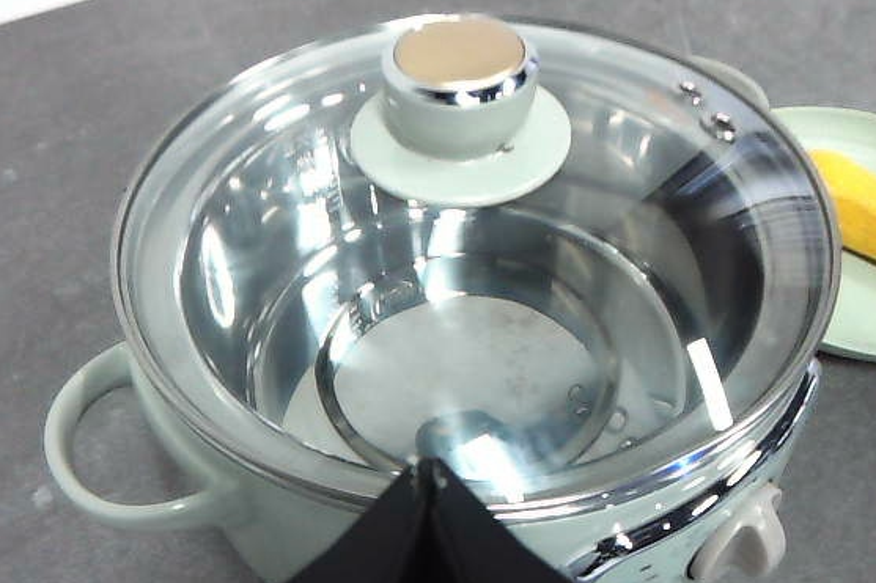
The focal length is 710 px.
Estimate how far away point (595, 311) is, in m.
0.348
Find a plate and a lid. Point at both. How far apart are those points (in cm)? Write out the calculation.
Plate: at (875, 321), depth ≈ 38.2 cm
Lid: at (521, 252), depth ≈ 36.3 cm
Difference in the image plane ≈ 19.4 cm
Depth difference = 38.2 - 36.3 = 1.9 cm
Straight-line distance = sqrt(difference in the image plane^2 + depth difference^2) = sqrt(19.4^2 + 1.9^2) = 19.5 cm
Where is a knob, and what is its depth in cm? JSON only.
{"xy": [749, 542], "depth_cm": 22.6}
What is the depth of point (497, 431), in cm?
32.8
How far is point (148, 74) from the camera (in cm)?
57.5
